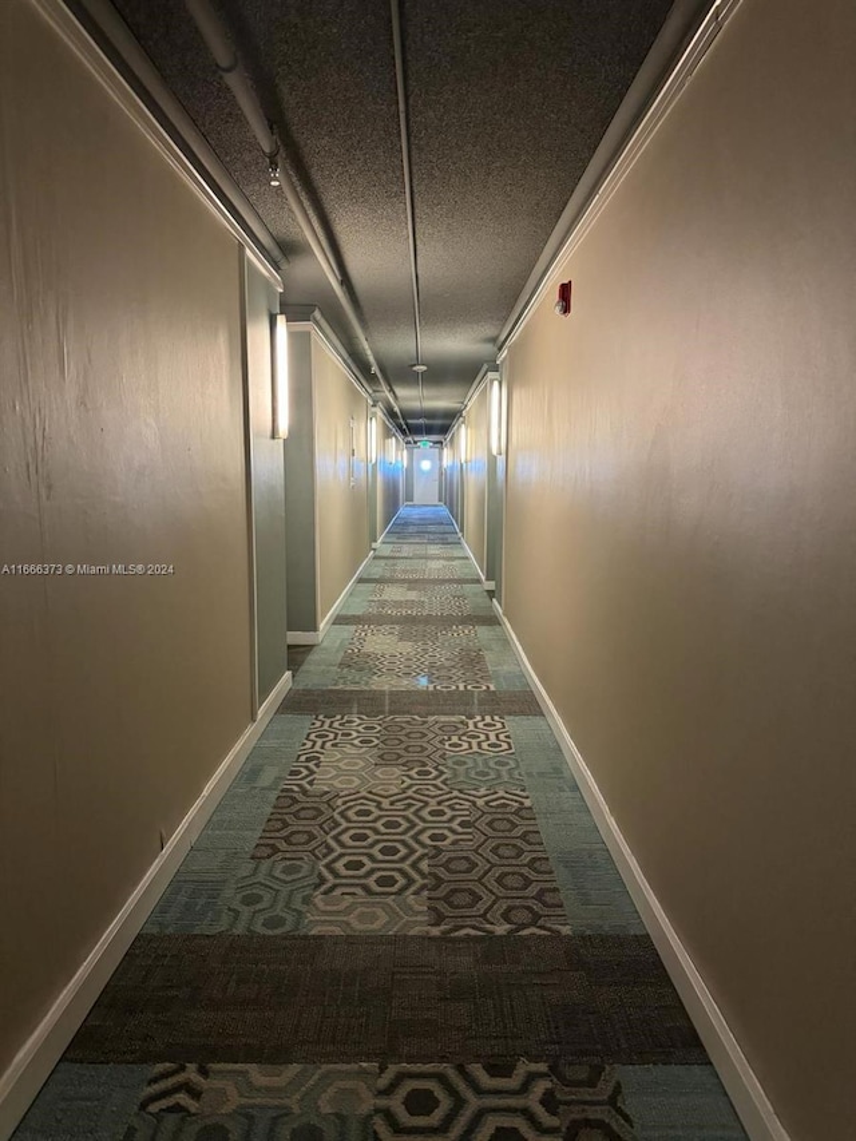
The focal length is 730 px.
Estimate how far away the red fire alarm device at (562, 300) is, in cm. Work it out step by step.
Endpoints: (564, 281), (563, 316)
Physical span ~ 17.7 cm
Span in pixels = sqrt((564 - 563)**2 + (316 - 281)**2) = 35 px
Distance = focal length * physical span / span in pixels = 730 * 17.7 / 35 = 369.2 cm
